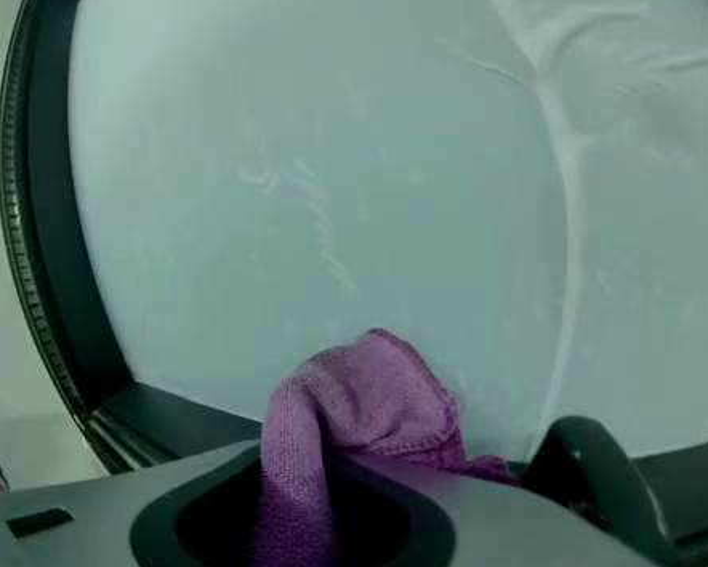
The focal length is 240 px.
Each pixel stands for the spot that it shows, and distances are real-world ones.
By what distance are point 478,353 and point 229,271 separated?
0.131 m

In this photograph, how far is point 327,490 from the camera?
0.067 m

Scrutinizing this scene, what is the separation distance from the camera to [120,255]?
168mm

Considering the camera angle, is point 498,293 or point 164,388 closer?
point 498,293

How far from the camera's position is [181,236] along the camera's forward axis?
13.5 centimetres

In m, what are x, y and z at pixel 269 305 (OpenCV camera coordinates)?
(-0.045, 0.011, 0.123)

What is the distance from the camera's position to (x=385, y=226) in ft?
0.317

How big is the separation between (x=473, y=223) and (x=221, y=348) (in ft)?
0.523

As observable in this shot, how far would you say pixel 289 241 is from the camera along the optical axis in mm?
111

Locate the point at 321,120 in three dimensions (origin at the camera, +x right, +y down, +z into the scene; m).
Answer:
(-0.011, -0.069, 0.094)

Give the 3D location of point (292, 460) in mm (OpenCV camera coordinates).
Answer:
(-20, 63, 70)

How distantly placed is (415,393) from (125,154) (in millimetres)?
267

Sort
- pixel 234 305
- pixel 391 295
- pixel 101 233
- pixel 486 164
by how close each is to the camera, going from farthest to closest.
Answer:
pixel 101 233
pixel 234 305
pixel 391 295
pixel 486 164

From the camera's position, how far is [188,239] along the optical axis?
133mm

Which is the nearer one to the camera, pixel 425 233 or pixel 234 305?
pixel 425 233

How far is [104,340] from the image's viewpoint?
19.4cm

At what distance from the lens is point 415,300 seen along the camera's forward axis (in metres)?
0.098

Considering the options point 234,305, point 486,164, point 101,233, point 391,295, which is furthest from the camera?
point 101,233

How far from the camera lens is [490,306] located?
0.089m

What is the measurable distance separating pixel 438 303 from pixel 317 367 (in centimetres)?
5.6

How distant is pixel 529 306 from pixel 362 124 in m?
0.092

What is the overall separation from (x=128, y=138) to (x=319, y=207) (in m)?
0.185

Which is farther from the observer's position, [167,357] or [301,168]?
[167,357]
